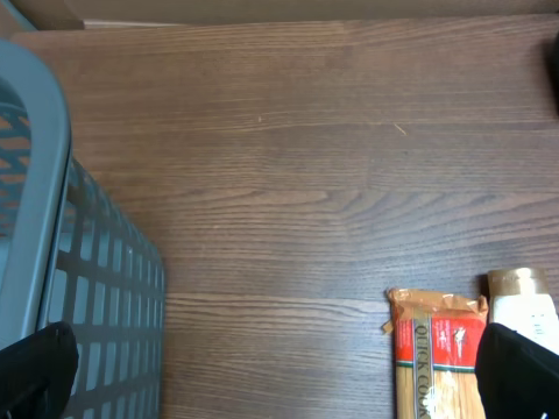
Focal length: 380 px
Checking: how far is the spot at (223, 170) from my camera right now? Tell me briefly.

46.3 centimetres.

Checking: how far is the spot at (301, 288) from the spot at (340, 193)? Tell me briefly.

Somewhere around 11.8 centimetres.

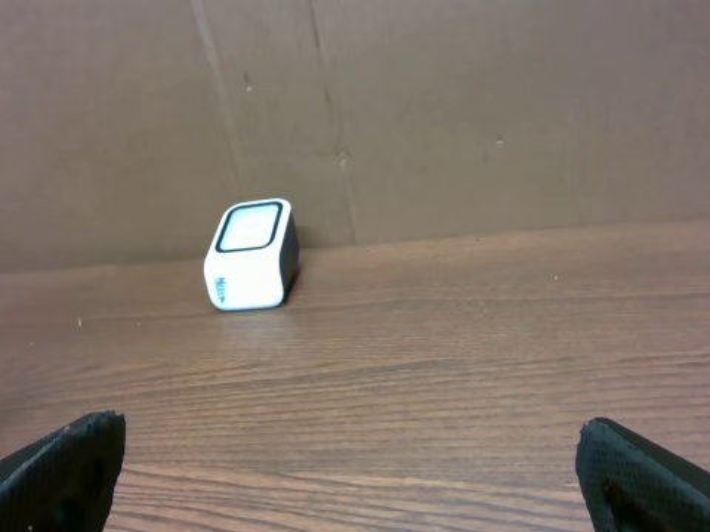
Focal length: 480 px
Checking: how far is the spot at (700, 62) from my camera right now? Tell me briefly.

48.6 centimetres.

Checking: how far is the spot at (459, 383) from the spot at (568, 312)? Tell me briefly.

Somewhere around 13.4 centimetres.

